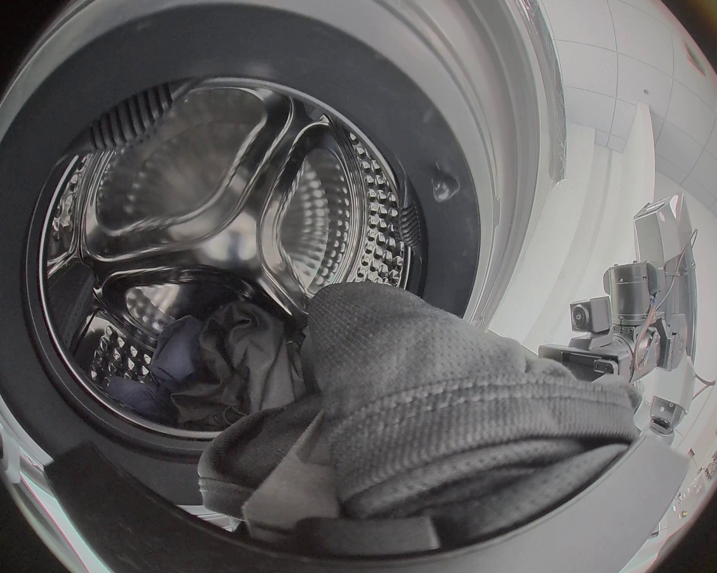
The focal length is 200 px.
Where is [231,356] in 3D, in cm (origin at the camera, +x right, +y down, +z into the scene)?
(-15.3, 8.5, 21.3)

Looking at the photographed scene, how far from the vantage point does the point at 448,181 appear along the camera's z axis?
0.088 metres

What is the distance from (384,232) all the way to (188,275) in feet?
1.130

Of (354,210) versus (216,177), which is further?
(354,210)

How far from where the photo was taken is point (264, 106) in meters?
0.215

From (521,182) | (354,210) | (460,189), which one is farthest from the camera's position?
(354,210)

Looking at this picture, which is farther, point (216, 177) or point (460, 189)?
point (216, 177)

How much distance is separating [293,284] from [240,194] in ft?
0.609

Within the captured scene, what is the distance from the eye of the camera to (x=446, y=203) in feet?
0.337

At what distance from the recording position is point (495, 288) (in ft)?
0.601

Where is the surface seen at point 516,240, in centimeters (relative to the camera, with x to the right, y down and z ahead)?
(14.6, -4.2, 15.4)

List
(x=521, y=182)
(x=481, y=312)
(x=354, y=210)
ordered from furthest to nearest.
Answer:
(x=354, y=210) > (x=481, y=312) > (x=521, y=182)

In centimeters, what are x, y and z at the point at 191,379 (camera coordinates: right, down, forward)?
(-19.8, 11.1, 18.5)

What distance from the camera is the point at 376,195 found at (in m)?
0.358

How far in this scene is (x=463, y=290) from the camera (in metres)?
0.142

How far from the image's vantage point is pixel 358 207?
1.292 feet

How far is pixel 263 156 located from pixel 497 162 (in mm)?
293

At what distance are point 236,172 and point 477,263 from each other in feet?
1.005

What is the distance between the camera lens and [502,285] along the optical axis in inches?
7.49

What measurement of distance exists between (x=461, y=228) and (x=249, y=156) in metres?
0.292

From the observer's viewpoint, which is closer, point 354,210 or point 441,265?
point 441,265

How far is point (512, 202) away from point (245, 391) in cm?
32.1

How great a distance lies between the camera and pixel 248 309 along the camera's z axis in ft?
0.792
